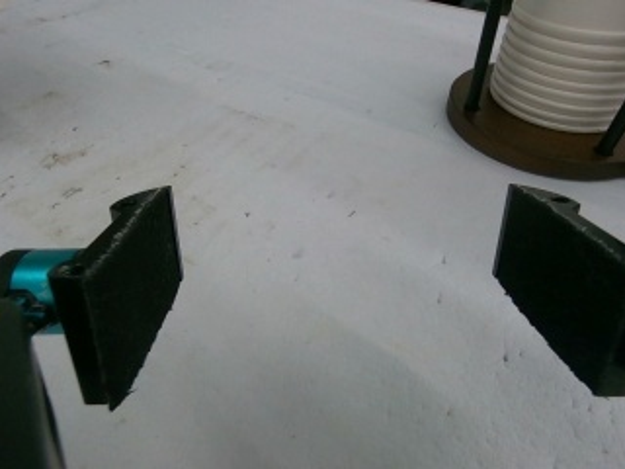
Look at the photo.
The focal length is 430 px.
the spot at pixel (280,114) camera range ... 0.241 meters
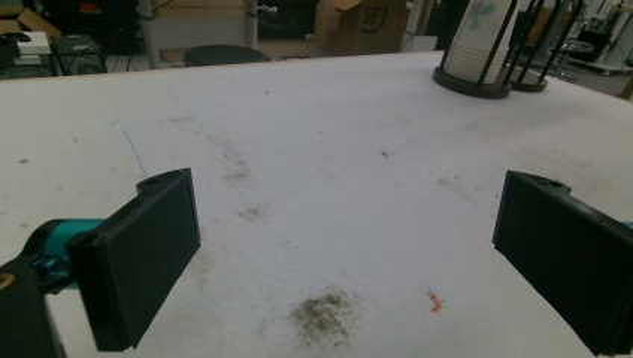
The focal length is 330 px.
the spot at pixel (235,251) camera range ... 0.165 meters
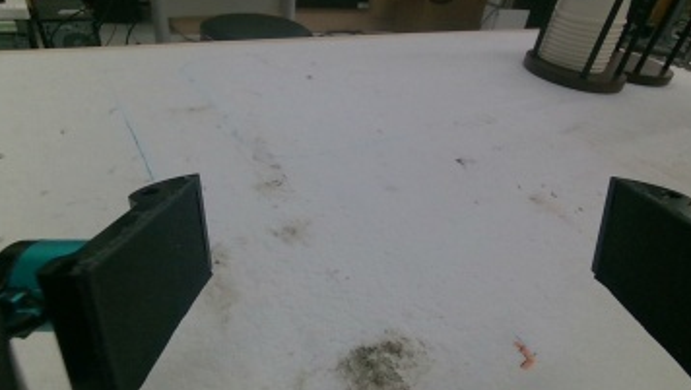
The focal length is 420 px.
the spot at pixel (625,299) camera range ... 0.090 meters
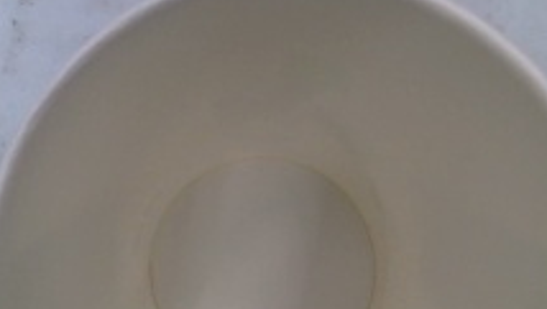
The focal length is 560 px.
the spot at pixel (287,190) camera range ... 0.117 meters
